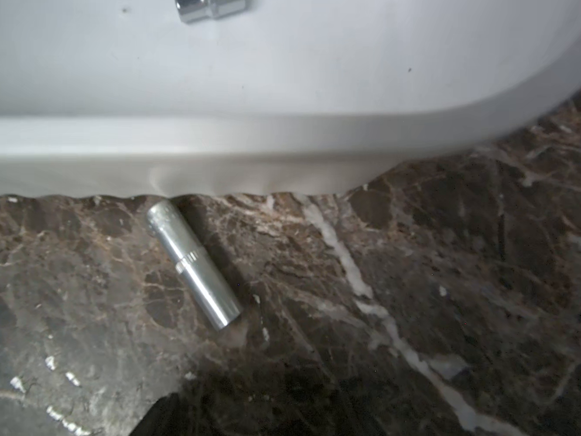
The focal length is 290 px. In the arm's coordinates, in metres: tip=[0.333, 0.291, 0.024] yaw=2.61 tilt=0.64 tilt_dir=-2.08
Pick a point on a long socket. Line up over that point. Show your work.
Long socket: at (194, 266)
Spot straight below the gripper: (255, 399)
Gap right in the image ≈ -0.022 m
Gap up in the image ≈ 0.043 m
Image right, in the arm's axes = (cos(yaw), sin(yaw)) = (cos(2.61), sin(2.61)) = (-0.862, 0.507)
Image up, in the arm's axes = (-sin(yaw), cos(yaw)) = (-0.507, -0.862)
Move = gap right × image right + gap up × image up = -0.022 × (-0.862, 0.507) + 0.043 × (-0.507, -0.862) = (-0.003, -0.048) m
Goal = tip + move = (0.333, 0.291) + (-0.003, -0.048) = (0.330, 0.243) m
Length of the move = √((-0.003)² + (-0.048)²) = 0.048 m
Already lined up (within 0.02 m)? 0.048 ≥ 0.02, so no
